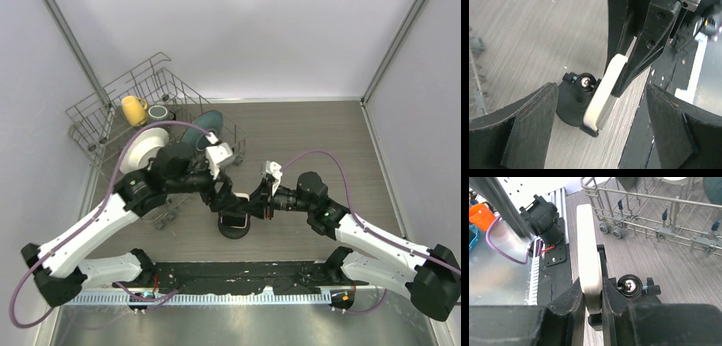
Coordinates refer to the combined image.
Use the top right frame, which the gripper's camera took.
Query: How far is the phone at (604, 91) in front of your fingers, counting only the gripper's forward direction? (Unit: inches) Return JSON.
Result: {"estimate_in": 0.3}
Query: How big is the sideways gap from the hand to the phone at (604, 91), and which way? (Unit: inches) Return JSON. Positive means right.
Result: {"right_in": 0.1}
